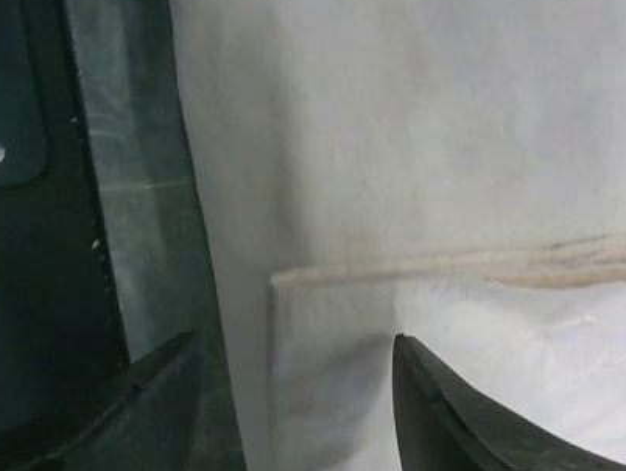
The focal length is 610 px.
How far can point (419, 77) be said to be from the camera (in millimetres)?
171

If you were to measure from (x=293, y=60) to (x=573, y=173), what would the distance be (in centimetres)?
9.7

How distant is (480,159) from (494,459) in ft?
0.39

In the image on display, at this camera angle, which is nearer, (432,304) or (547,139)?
(432,304)

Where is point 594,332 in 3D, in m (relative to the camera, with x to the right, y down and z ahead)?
(0.100, 0.035, 0.214)

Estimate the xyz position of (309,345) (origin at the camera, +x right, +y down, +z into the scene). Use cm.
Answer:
(-0.1, 2.8, 15.6)

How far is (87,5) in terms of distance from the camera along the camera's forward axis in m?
0.18

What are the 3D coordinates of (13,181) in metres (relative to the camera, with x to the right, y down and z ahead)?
(-0.085, -0.015, 0.174)

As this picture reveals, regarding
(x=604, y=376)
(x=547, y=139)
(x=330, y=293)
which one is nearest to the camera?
(x=330, y=293)

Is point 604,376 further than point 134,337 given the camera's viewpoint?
Yes

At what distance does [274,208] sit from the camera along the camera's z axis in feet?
0.52

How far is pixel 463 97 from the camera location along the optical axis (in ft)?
0.58

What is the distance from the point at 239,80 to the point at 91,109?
5.7 centimetres

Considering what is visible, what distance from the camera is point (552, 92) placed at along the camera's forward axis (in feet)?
0.64

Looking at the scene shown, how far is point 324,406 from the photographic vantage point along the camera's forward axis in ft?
0.53

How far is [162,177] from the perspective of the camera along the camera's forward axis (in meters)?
0.20

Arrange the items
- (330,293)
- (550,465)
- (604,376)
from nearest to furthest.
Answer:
1. (550,465)
2. (330,293)
3. (604,376)

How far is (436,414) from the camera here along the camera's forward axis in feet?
0.30

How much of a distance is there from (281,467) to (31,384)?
0.283 ft

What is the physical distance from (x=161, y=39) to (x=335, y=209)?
82 mm

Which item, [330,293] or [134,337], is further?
[134,337]

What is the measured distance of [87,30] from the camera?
182 millimetres
